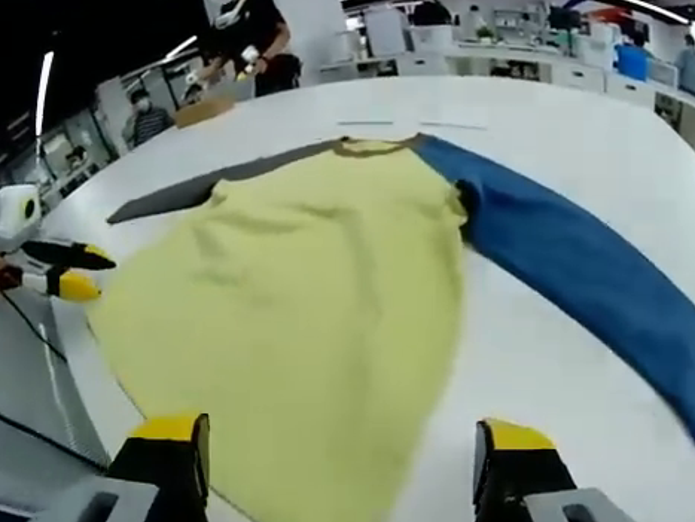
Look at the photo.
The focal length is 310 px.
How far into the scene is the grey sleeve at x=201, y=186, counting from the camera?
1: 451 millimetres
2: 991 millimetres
1
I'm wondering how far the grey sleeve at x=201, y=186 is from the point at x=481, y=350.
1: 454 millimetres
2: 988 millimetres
1
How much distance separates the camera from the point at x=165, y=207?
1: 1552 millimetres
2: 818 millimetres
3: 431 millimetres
3
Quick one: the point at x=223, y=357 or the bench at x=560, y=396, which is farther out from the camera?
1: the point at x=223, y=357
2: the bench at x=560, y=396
1
